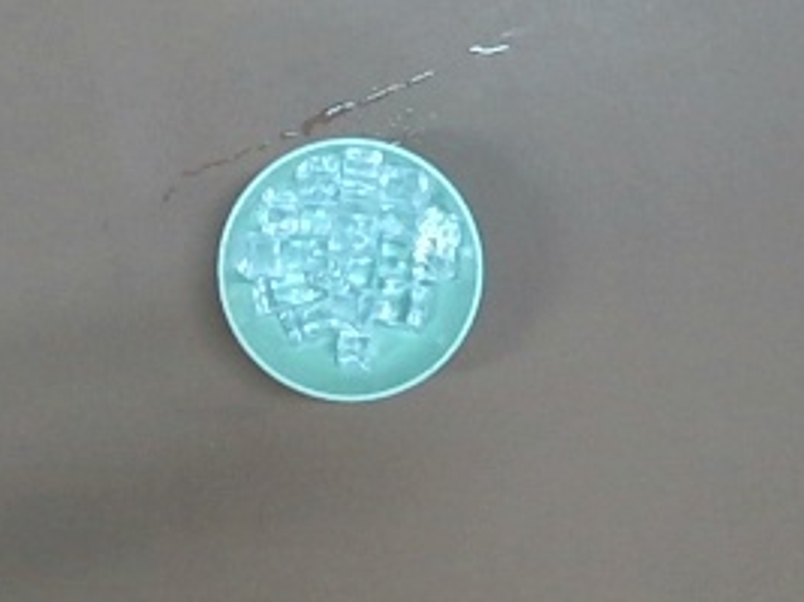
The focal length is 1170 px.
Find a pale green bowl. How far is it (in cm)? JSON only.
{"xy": [408, 353], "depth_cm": 60.8}
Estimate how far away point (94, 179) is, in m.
0.635
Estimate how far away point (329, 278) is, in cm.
61.3
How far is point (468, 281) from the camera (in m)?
0.599
